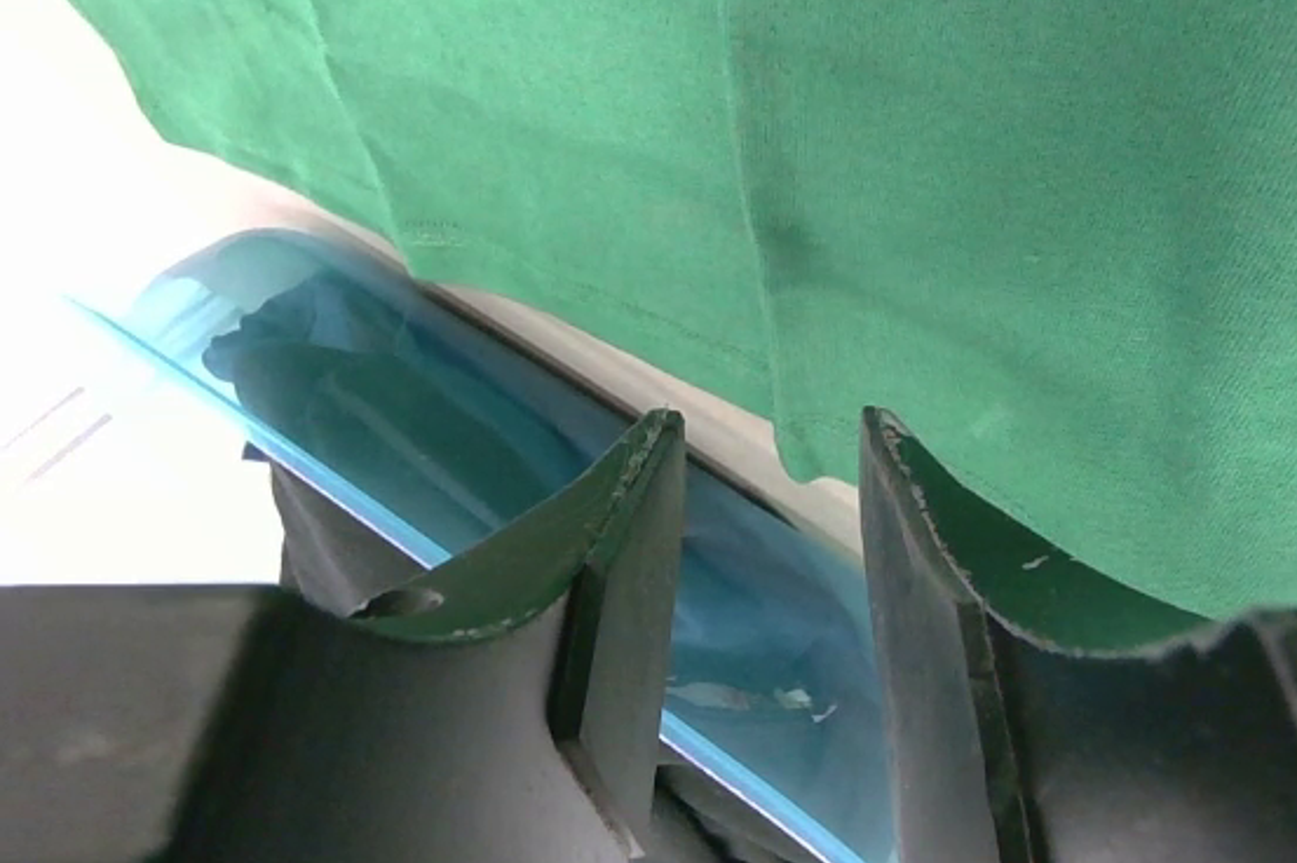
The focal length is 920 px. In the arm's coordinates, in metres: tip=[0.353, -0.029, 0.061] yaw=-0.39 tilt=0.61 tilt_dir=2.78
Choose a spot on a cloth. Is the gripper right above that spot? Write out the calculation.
Cloth: pixel (1023, 99)
Where the gripper would land: (888, 285)
Offset right in the picture ~ 0.017 m
Offset up in the picture ~ 0.049 m
Picture right, in the arm's axes = (cos(yaw), sin(yaw)) = (cos(-0.39), sin(-0.39)) = (0.925, -0.380)
Picture up, in the arm's axes = (-sin(yaw), cos(yaw)) = (0.380, 0.925)
Move = offset right * picture right + offset up * picture up = 0.017 * (0.925, -0.380) + 0.049 * (0.380, 0.925) = (0.034, 0.039) m
Target = tip + move = (0.353, -0.029) + (0.034, 0.039) = (0.387, 0.010) m
Length of the move = sqrt(0.034**2 + 0.039**2) = 0.052 m
Lined up (within 0.02 m)? 0.052 >= 0.02, so no
